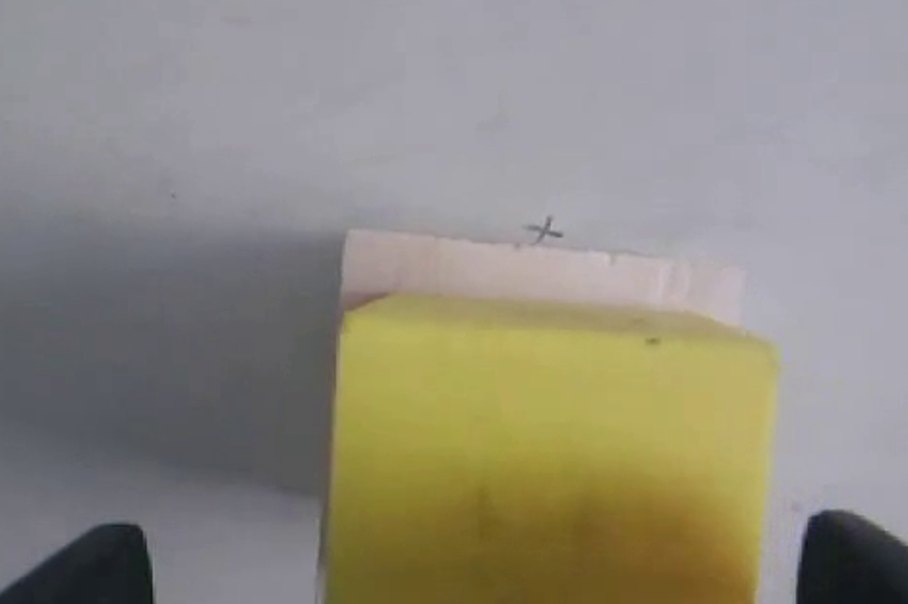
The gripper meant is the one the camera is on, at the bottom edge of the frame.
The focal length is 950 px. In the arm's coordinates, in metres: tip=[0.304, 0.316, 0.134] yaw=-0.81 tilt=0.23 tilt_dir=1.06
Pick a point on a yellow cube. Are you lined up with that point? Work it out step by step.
Yellow cube: pixel (551, 477)
Going straight down, the gripper lands at: (479, 559)
Error right in the picture ~ 0.010 m
Error up in the picture ~ 0.012 m
Picture right, in the arm's axes = (cos(yaw), sin(yaw)) = (cos(-0.81), sin(-0.81)) = (0.689, -0.724)
Picture up, in the arm's axes = (-sin(yaw), cos(yaw)) = (0.724, 0.689)
Move = error right * picture right + error up * picture up = 0.010 * (0.689, -0.724) + 0.012 * (0.724, 0.689) = (0.016, 0.001) m
Target = tip + move = (0.304, 0.316) + (0.016, 0.001) = (0.320, 0.317) m
Distance to move = sqrt(0.016**2 + 0.001**2) = 0.016 m
Lined up (within 0.02 m)? 0.016 < 0.02, so yes
